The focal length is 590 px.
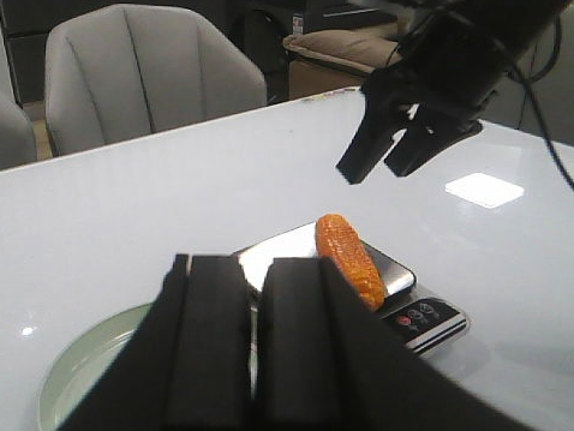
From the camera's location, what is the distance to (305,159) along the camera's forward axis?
2.916 ft

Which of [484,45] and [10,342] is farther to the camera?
[10,342]

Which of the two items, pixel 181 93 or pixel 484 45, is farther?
pixel 181 93

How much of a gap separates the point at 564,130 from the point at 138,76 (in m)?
0.882

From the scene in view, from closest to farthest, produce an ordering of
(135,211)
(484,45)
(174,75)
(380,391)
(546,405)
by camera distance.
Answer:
(380,391) → (484,45) → (546,405) → (135,211) → (174,75)

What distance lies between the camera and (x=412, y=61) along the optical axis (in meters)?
0.405

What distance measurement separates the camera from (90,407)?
7.5 centimetres

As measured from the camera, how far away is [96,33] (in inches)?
46.75

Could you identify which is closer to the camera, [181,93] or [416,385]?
[416,385]

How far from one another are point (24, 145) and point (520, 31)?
0.900 m

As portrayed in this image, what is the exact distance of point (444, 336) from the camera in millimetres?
509

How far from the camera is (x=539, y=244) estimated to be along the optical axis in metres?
0.679

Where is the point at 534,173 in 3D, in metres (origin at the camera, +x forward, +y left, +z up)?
(0.840, -0.343, 0.060)

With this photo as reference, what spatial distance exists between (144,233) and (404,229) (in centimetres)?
30.6

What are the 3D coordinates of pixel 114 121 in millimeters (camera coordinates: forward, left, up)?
(1218, 364, 197)

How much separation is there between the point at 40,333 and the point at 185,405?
20.24 inches

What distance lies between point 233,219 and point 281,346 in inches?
25.05

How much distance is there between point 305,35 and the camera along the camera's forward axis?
79.16 inches

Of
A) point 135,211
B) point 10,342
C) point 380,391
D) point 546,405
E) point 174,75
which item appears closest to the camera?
point 380,391

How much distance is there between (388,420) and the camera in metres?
0.072

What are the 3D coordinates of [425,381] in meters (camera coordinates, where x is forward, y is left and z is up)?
(0.080, -0.018, -0.021)

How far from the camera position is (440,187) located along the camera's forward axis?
2.635ft

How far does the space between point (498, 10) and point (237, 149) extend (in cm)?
59.1
